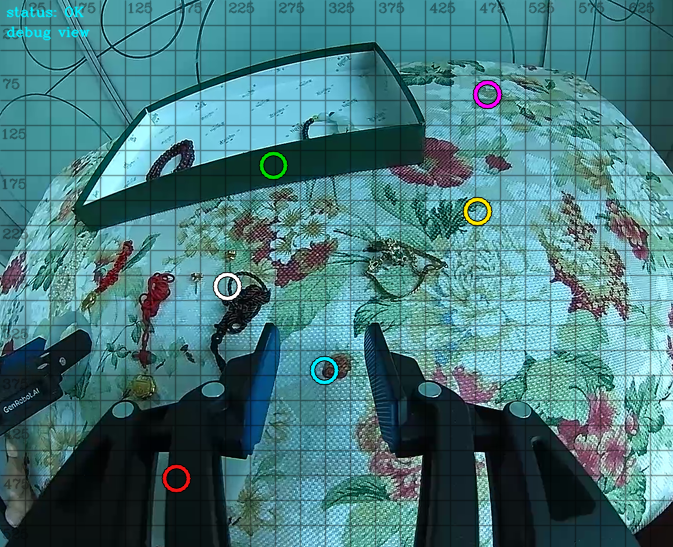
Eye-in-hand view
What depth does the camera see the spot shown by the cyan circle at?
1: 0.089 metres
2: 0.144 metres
2
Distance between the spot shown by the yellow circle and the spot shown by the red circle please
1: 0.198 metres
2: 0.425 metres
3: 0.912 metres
1
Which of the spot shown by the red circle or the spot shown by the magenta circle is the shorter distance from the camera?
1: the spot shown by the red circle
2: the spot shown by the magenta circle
1
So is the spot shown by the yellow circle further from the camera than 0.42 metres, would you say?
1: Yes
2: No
2
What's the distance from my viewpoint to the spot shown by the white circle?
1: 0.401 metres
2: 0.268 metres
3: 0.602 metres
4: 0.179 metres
4
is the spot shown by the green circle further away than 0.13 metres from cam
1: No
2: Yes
2
